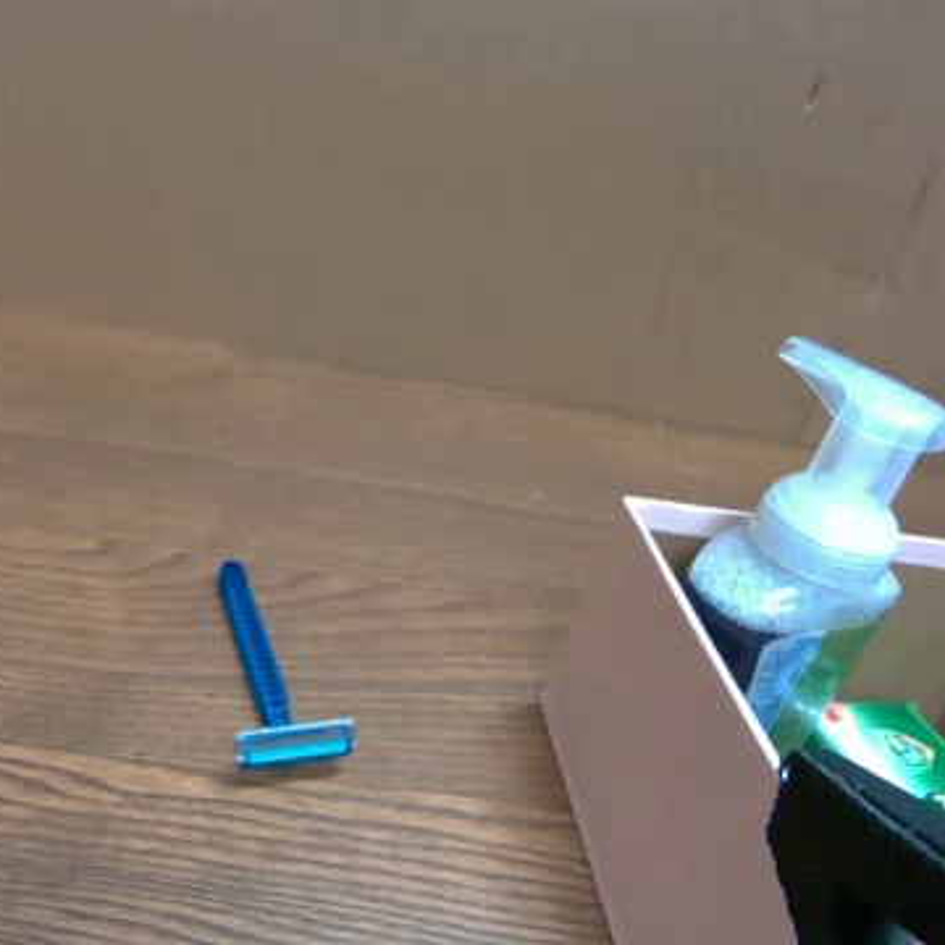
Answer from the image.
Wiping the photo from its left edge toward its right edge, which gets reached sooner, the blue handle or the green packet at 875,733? The blue handle.
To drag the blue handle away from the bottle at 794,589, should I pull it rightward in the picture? No.
